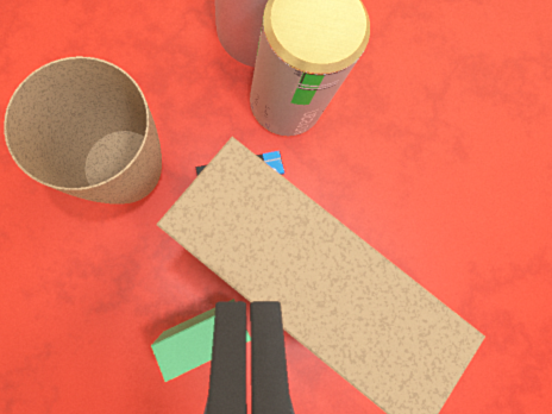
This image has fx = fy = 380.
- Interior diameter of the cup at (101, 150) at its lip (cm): 8
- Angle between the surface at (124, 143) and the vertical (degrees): 90
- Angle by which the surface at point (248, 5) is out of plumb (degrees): 0
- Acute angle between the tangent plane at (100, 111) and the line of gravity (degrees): 6
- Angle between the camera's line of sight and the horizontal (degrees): 78
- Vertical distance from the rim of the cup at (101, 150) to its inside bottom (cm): 10
